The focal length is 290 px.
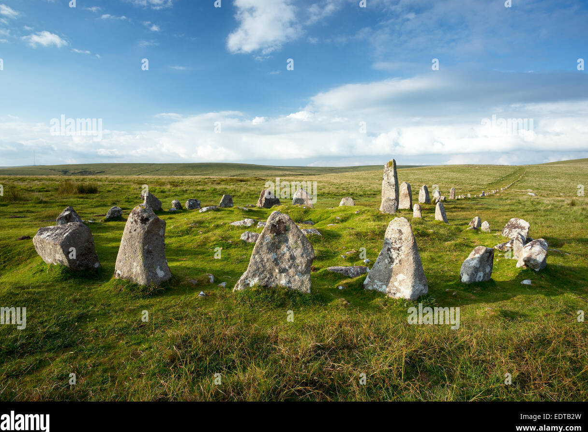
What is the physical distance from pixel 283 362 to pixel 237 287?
402 centimetres

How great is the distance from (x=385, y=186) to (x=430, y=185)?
4034cm

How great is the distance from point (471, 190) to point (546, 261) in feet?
139

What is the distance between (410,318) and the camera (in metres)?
7.89

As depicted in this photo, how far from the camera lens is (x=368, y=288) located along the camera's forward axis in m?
9.56

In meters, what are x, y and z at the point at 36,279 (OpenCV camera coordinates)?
(-8.11, 2.01, 9.22)

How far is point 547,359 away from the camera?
211 inches

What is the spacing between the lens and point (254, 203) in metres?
33.9

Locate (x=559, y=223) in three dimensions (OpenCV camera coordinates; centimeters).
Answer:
(1933, 56, 2174)

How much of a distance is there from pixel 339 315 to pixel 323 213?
1444cm

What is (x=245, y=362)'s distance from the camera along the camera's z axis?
5.42 meters

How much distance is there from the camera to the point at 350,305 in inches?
338

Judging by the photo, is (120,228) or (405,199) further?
(405,199)

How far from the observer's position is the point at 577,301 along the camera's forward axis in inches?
353

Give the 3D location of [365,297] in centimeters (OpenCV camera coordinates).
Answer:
(222, 253, 923)

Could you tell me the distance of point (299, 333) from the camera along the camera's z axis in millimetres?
6518

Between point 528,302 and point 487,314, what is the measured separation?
2032 millimetres

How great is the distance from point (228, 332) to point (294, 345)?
4.65 ft

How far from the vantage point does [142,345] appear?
6.26 meters

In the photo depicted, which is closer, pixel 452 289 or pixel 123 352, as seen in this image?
pixel 123 352

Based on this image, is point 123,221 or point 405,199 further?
point 405,199
